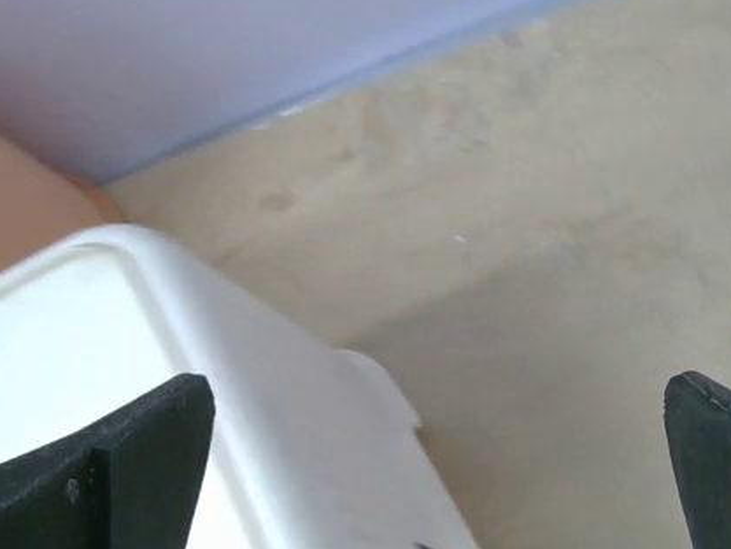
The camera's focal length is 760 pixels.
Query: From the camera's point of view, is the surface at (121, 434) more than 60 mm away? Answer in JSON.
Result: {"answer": true}
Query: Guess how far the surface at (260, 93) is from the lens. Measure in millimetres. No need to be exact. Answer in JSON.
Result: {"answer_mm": 557}
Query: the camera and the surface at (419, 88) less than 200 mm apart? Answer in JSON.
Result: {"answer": false}
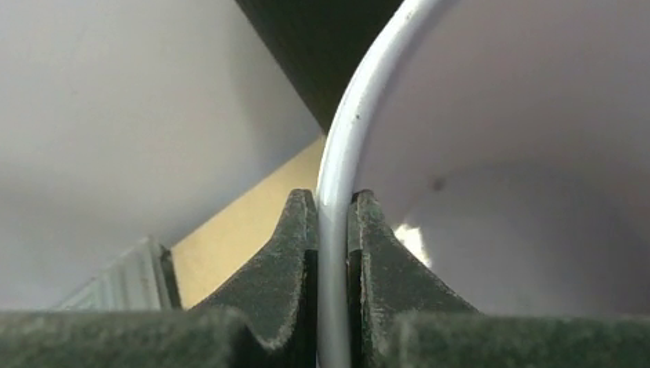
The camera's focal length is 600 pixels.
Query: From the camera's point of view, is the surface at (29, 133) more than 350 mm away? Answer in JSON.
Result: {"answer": true}
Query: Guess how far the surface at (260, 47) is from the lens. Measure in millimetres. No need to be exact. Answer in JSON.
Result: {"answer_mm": 677}
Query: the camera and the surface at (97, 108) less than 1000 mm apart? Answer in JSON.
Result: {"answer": true}
